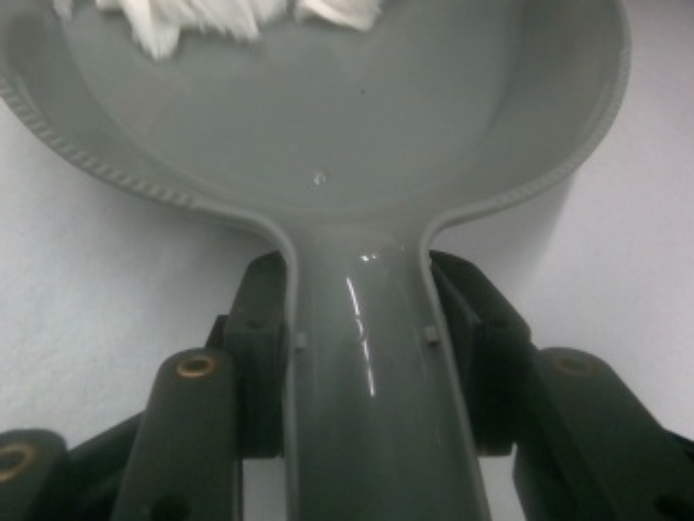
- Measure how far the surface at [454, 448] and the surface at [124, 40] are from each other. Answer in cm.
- about 14 cm
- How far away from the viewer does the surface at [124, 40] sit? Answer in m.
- about 0.14 m
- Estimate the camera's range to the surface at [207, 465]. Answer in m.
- about 0.05 m
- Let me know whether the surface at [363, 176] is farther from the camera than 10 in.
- no
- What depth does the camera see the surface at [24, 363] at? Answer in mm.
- about 106 mm
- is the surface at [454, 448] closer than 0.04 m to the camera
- no
